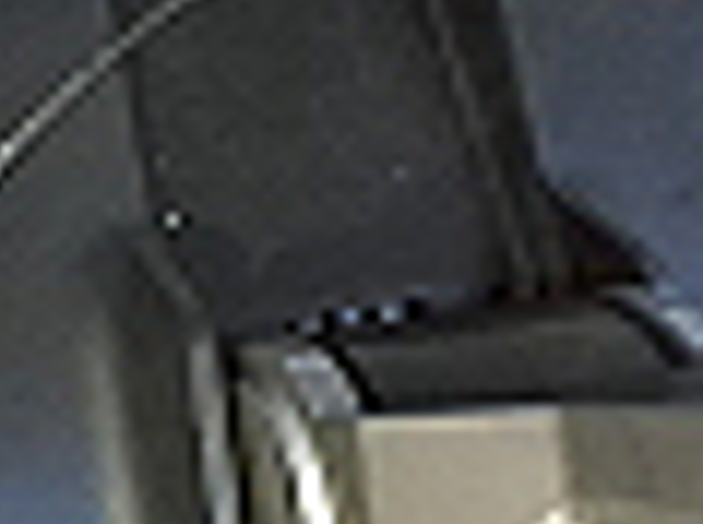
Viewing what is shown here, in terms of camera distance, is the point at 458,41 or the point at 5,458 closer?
the point at 5,458

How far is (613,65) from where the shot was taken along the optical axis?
562 mm

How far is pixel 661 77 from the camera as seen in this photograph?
1.878 feet

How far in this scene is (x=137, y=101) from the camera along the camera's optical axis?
1.558 feet

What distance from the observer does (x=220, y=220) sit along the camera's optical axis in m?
0.472

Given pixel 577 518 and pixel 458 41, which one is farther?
pixel 458 41

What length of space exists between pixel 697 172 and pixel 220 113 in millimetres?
238

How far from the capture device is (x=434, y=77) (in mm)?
552

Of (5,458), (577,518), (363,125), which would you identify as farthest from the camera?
(363,125)

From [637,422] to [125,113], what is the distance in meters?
0.263

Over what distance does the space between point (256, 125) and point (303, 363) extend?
0.167 meters

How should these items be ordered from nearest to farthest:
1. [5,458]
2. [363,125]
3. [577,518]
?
1. [577,518]
2. [5,458]
3. [363,125]

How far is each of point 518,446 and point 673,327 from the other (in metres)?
0.166

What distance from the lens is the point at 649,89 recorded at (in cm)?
56.7

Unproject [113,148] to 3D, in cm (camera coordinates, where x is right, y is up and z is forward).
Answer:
(-9.7, 4.6, 43.0)

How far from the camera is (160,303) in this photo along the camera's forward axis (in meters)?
0.404

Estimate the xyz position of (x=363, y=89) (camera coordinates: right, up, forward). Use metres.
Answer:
(0.004, 0.082, 0.531)

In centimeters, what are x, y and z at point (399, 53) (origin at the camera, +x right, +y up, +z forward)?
(2.1, 10.2, 54.8)

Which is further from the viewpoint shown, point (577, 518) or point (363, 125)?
point (363, 125)

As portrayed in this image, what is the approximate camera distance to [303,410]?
0.351m

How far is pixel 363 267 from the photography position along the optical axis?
49.5 cm

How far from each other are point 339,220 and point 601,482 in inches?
10.27

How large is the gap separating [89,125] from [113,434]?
127 millimetres
